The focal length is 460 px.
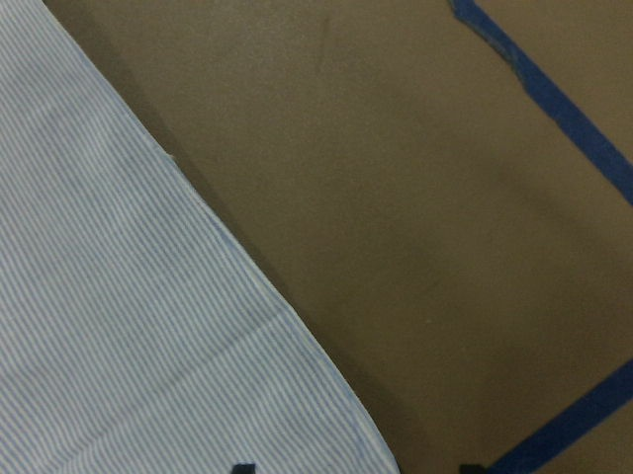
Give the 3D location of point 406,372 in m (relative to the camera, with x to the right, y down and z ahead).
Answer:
(0.032, 0.050, 0.167)

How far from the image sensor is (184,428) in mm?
171

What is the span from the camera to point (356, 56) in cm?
18.6

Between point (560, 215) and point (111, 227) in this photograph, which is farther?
point (111, 227)

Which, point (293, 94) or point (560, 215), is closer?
point (560, 215)

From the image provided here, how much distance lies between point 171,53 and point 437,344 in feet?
0.534

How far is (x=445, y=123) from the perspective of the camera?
17.7 centimetres

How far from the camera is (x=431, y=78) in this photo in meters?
0.180

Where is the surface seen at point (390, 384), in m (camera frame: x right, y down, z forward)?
(0.026, 0.054, 0.167)

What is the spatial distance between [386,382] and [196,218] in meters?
0.097

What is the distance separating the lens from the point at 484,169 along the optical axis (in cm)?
17.3

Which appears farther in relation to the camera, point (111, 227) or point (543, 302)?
point (111, 227)

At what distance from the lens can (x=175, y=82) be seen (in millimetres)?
196

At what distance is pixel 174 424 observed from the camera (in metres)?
0.172

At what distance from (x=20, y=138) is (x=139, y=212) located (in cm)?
6.9

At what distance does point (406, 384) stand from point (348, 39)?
13.8 centimetres

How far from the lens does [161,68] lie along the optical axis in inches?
7.79

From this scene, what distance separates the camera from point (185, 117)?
193 millimetres

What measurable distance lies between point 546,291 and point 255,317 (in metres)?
0.106

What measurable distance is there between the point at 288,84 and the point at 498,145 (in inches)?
3.42

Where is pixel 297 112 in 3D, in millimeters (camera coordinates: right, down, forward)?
(-8, -50, 186)
